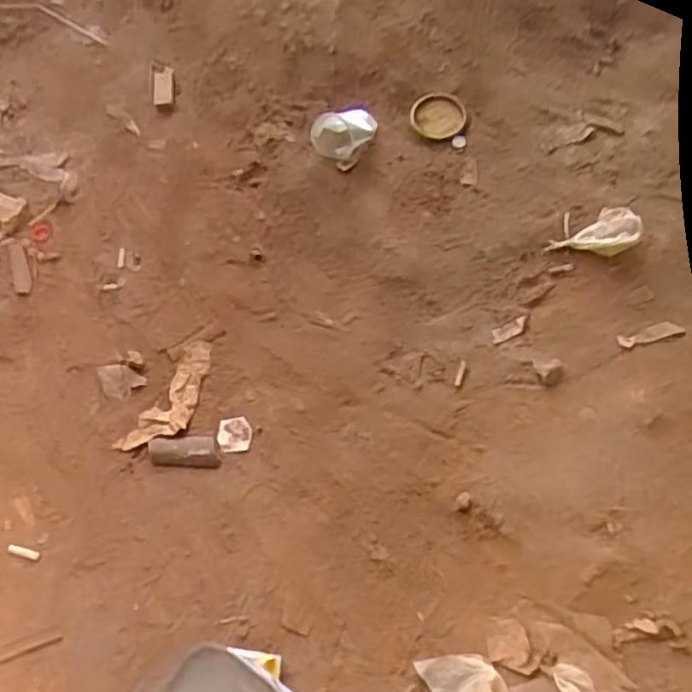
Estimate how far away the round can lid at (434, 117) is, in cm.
126.4
